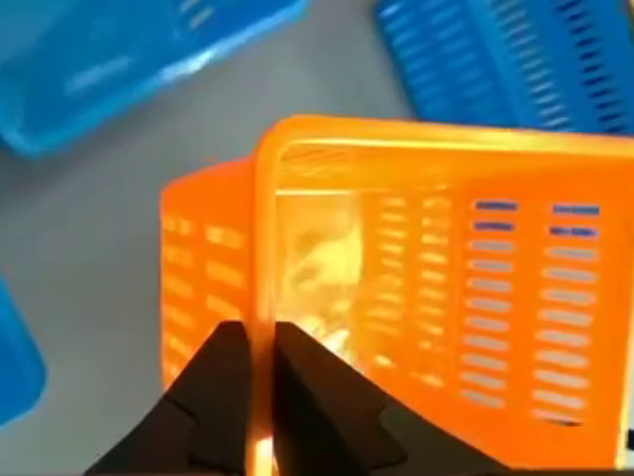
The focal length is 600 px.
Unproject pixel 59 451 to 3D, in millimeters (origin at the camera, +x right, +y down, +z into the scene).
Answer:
(-82, 68, 188)

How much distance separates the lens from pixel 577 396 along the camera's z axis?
176 millimetres

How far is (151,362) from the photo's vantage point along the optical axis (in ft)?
0.694

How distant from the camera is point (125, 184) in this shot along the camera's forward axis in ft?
0.699

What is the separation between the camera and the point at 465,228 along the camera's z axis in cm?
19.1

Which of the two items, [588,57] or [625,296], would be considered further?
[588,57]

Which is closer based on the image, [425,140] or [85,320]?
[425,140]

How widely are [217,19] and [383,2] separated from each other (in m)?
0.103

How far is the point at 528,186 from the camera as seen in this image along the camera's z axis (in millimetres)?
177

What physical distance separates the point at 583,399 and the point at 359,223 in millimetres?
79

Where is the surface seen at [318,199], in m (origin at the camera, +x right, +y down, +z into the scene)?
(0.000, -0.012, 0.195)

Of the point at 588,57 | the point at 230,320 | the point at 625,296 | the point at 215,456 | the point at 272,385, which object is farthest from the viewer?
the point at 588,57

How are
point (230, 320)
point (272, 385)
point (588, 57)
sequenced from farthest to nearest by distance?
point (588, 57), point (230, 320), point (272, 385)

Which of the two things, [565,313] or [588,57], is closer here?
[565,313]

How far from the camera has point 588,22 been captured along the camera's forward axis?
0.344 m

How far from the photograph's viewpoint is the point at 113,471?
0.197ft

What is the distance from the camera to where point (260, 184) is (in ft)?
0.321

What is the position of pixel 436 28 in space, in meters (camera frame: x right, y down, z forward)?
(0.051, -0.093, 0.294)

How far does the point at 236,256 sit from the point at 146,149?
116mm

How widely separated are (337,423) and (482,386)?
0.422 feet

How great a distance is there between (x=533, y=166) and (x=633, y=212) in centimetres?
2.6

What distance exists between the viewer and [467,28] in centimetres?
28.5

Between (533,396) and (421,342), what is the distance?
0.035m
